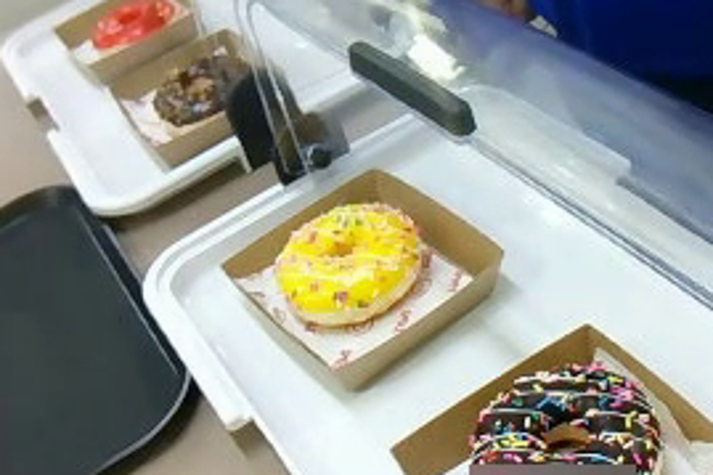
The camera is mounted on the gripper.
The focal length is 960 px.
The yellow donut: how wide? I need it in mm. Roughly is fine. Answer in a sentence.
The real-world width of the yellow donut is close to 90 mm.
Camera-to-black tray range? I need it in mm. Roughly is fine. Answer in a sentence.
The scene depth at the black tray is 640 mm.
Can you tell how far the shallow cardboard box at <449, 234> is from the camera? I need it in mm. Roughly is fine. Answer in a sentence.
The z-distance from the camera to the shallow cardboard box at <449, 234> is 598 mm.
